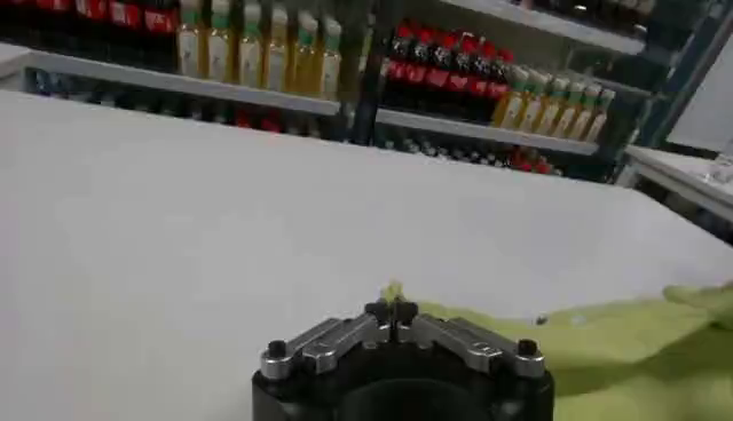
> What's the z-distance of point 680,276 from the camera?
Depth: 52.1 centimetres.
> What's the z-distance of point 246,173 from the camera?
Depth: 47.1 centimetres.
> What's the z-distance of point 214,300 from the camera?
Depth: 28.6 centimetres.
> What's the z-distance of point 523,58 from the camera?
Depth: 153.3 centimetres.
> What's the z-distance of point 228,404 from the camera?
Depth: 22.1 centimetres.
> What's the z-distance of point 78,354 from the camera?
Depth: 22.5 centimetres.
